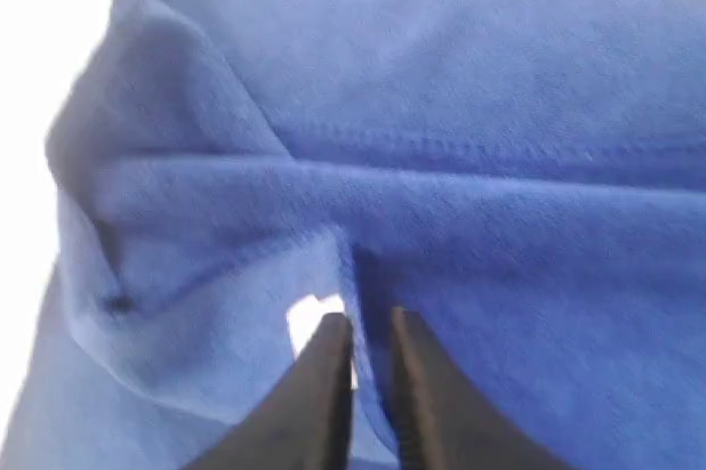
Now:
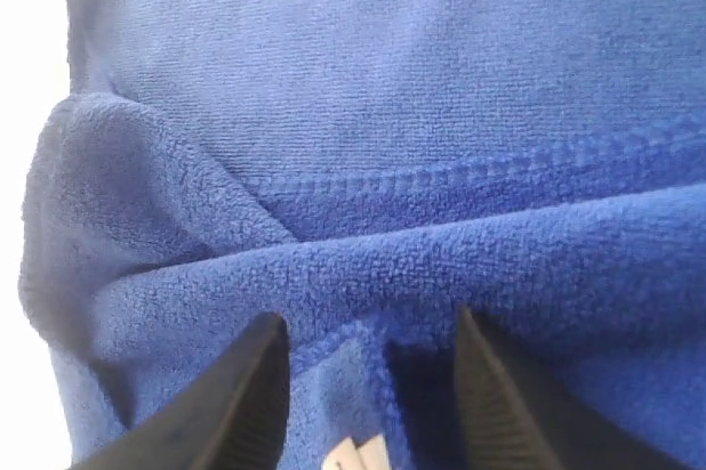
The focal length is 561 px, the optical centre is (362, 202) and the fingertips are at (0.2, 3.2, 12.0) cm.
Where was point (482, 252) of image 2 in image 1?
[432, 197]
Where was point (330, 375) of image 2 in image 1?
[306, 256]
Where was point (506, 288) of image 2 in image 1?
[441, 222]
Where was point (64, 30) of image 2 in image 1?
out of view
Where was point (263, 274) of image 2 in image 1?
[269, 177]
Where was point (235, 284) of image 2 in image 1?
[246, 180]
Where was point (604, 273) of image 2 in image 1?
[503, 225]
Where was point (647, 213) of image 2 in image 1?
[535, 195]
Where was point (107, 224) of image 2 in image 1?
[141, 109]
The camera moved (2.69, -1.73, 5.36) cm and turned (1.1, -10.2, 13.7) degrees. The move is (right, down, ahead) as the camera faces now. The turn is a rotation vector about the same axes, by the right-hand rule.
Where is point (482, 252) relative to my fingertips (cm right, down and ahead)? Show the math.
Same point in image 1: (432, 197)
Lens distortion: small
Without the rotation = (432, 197) rotated by (-1.1, 10.2, -13.7) degrees = (534, 178)
Shift in y = 178 − 252 = -74 px
Pixels from centre = 178 − 202 = -24 px
Depth = (focal length × move down − pixels from centre × move ahead) / shift = (561 × (-1.73) − (-24) × 5.36) / (-74) = (-970.53 − (-128.64)) / (-74) = -841.89 / (-74) = 11.4 cm
Right of the camera = (x − centre x) × depth / focal length = (482 − 362) × 11.4 / 561 = 2.4 cm
Down from the camera = (y − centre y) × depth / focal length = (252 − 202) × 11.4 / 561 = 1.0 cm
From the fingertips = (right, down, depth) − fingertips = (2.4, 1.0, 11.4) − (0.2, 3.2, 12.0) = (2.2, -2.2, -0.6) cm
Would the fingertips close on that exact spot? no
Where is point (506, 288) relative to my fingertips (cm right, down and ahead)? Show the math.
Same point in image 1: (441, 222)
Lens distortion: small
Without the rotation = (441, 222) rotated by (-1.1, 10.2, -13.7) degrees = (550, 201)
Shift in y = 201 − 288 = -87 px
Pixels from centre = 201 − 202 = -1 px
Depth = (focal length × move down − pixels from centre × move ahead) / shift = (561 × (-1.73) − (-1) × 5.36) / (-87) = (-970.53 − (-5.36)) / (-87) = -965.17 / (-87) = 11.1 cm
Right of the camera = (x − centre x) × depth / focal length = (506 − 362) × 11.1 / 561 = 2.8 cm
Down from the camera = (y − centre y) × depth / focal length = (288 − 202) × 11.1 / 561 = 1.7 cm
From the fingertips = (right, down, depth) − fingertips = (2.8, 1.7, 11.1) − (0.2, 3.2, 12.0) = (2.6, -1.5, -0.9) cm
Would the fingertips close on that exact spot? maybe
